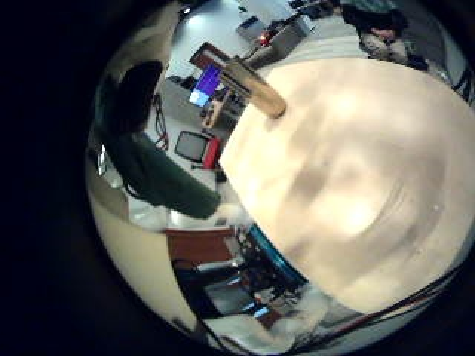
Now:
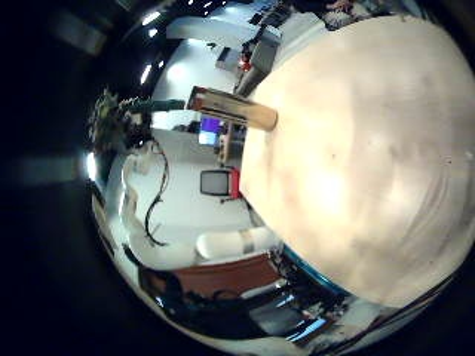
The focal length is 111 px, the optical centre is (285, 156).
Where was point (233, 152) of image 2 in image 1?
[219, 121]
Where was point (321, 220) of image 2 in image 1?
[297, 210]
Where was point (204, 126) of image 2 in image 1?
[200, 86]
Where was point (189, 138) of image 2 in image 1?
[180, 92]
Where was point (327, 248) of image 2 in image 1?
[295, 235]
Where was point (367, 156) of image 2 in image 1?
[350, 172]
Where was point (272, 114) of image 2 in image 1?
[280, 104]
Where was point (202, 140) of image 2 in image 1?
[193, 98]
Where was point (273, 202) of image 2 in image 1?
[254, 184]
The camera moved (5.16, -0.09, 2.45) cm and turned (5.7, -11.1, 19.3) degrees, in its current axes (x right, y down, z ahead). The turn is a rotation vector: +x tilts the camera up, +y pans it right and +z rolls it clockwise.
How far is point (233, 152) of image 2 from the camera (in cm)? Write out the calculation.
In image 1: (219, 121)
Lens distortion: too large to triangulate
Depth by eye: about 235.9 cm
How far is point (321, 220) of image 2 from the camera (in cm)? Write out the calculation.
In image 1: (297, 210)
Lens distortion: too large to triangulate
Depth by eye: about 22.9 cm
